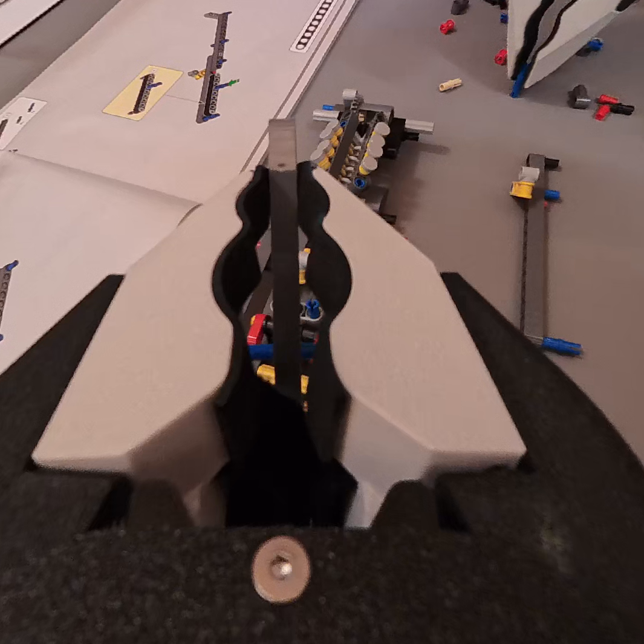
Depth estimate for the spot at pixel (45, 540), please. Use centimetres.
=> 5.9 centimetres
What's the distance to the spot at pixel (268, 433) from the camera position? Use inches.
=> 7.5 inches
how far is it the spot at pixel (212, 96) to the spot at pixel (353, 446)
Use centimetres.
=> 29.4 centimetres
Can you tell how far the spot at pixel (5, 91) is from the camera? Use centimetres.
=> 31.4 centimetres
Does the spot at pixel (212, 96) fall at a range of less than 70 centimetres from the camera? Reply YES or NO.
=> YES
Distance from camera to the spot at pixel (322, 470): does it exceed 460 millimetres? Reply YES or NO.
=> NO
